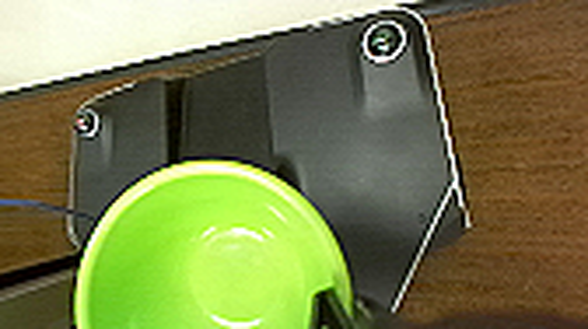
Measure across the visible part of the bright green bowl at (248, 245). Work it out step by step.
Real size ≈ 12.4 cm
Endpoints: (85, 245), (337, 245)
Size in the image = 337 - 85 = 252 px
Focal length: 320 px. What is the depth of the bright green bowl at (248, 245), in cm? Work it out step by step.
Distance from the camera = focal length · real size / size in the image = 320 · 12.4 / 252 = 15.7 cm
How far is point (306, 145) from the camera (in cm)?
44.1
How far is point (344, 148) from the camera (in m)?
0.423
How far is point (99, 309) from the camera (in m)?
0.153
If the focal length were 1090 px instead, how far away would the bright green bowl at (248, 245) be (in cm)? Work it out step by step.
Distance from the camera = focal length · real size / size in the image = 1090 · 12.4 / 252 = 53.6 cm
